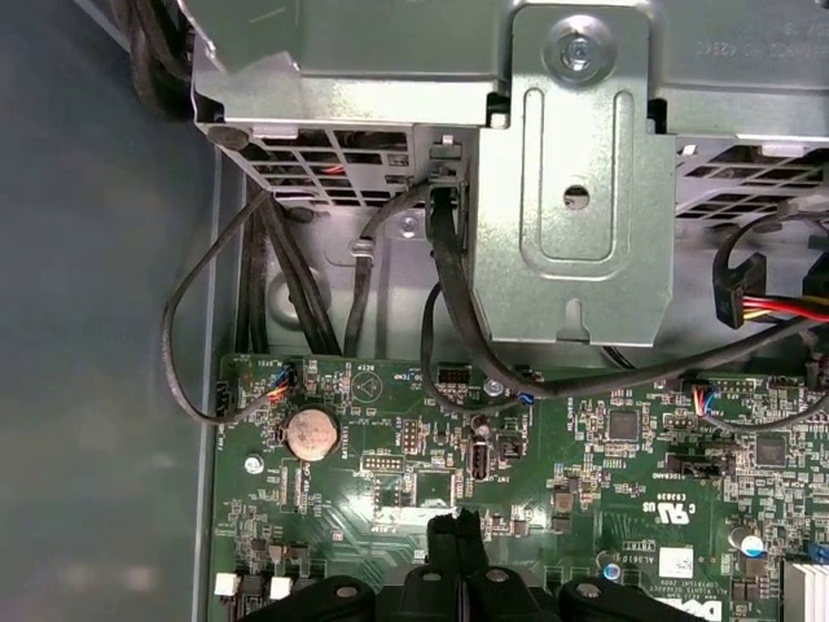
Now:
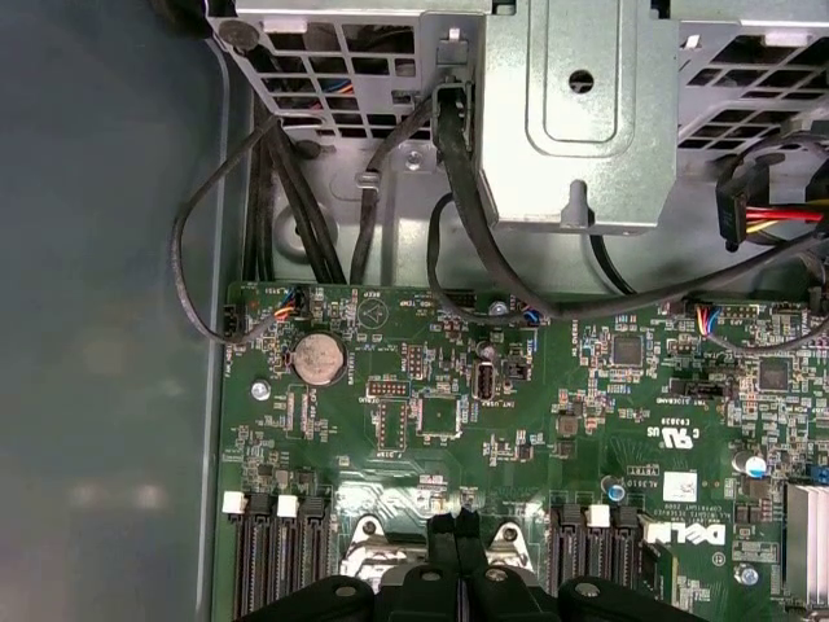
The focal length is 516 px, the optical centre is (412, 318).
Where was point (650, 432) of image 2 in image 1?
[646, 507]
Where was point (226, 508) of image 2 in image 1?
[218, 590]
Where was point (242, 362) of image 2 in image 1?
[235, 435]
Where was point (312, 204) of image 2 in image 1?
[306, 272]
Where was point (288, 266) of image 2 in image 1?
[281, 333]
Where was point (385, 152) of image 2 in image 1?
[379, 221]
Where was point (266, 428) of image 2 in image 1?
[259, 502]
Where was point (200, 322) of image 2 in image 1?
[191, 407]
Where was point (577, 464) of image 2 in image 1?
[572, 540]
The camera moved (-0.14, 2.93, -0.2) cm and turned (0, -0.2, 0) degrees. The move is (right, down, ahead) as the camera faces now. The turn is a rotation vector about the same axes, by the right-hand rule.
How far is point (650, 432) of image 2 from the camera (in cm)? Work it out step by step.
Match in image 1: (646, 507)
Lens distortion: small
Without the rotation = (646, 507) rotated by (0, 0.2, 0) degrees = (648, 507)
Parallax in y = 507 - 432 = 75 px
Pixels from centre = 507 - 318 = 189 px
Depth = (focal length · move down - pixels from centre · move ahead) / parallax = (516 · 2.93 - 189 · (-0.2)) / 75 = (1511.88 - (-37.8)) / 75 = 1549.68 / 75 = 20.7 cm
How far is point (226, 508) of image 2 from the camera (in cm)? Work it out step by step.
Match in image 1: (218, 590)
Lens distortion: small
Without the rotation = (218, 590) rotated by (0, 0.2, 0) degrees = (220, 590)
Parallax in y = 590 - 508 = 82 px
Pixels from centre = 590 - 318 = 272 px
Depth = (focal length · move down - pixels from centre · move ahead) / parallax = (516 · 2.93 - 272 · (-0.2)) / 82 = (1511.88 - (-54.4)) / 82 = 1566.28 / 82 = 19.1 cm
